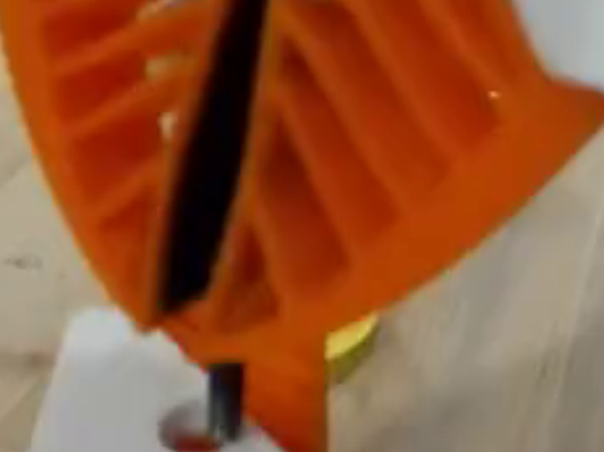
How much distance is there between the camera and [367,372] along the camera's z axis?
0.39 m

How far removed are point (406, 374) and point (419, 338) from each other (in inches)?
0.88

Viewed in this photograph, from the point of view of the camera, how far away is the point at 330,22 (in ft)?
0.38

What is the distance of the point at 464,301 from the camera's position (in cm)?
42.6

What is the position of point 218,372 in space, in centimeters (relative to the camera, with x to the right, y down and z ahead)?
(-1.1, 1.9, 12.2)

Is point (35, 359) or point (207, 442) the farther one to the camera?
point (35, 359)

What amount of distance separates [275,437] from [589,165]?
0.42 m

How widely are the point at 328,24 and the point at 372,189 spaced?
21 mm

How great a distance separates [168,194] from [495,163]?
0.05m

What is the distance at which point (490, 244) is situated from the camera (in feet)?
1.51

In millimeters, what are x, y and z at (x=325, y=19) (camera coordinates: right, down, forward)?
(3, -25, 116)

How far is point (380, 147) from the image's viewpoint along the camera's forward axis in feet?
0.38

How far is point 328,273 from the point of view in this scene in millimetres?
126

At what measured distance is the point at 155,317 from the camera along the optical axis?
0.14 meters

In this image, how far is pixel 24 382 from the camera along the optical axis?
0.38m

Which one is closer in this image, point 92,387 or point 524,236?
point 92,387

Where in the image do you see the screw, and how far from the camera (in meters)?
(226,401), 0.124 meters

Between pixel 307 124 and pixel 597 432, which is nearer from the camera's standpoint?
pixel 307 124
